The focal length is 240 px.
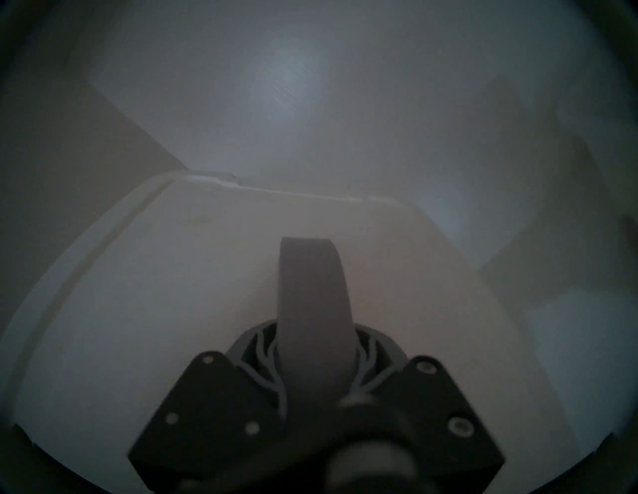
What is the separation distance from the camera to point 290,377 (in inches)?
3.36

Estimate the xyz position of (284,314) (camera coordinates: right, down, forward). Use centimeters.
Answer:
(-1.3, 2.9, 10.0)

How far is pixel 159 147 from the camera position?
0.374 metres

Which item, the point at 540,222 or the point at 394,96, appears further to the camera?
the point at 540,222

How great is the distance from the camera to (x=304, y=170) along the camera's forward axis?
393 mm

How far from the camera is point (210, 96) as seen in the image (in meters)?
0.348

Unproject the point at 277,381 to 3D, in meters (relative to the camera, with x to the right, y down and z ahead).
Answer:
(-0.013, 0.045, 0.078)

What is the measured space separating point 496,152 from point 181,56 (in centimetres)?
53.9

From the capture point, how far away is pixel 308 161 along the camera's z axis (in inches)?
15.23

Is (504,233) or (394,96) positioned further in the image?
(504,233)

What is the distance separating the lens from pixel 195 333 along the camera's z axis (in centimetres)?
13.7

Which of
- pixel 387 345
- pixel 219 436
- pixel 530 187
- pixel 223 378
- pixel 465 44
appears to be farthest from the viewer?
pixel 530 187

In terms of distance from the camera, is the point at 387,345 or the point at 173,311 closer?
the point at 387,345

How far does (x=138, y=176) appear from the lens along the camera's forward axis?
36.9cm

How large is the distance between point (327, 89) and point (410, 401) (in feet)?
1.302

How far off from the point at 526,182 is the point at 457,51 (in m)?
0.262

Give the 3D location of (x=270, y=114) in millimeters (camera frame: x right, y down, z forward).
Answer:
(-72, -203, 360)

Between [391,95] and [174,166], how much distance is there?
367 mm

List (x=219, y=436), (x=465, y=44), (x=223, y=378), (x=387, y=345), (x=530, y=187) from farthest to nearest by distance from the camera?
(x=530, y=187), (x=465, y=44), (x=387, y=345), (x=223, y=378), (x=219, y=436)

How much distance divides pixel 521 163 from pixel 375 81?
0.973 feet

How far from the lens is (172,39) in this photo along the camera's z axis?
1.014 ft

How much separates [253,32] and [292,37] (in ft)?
0.197

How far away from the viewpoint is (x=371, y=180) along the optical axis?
397mm
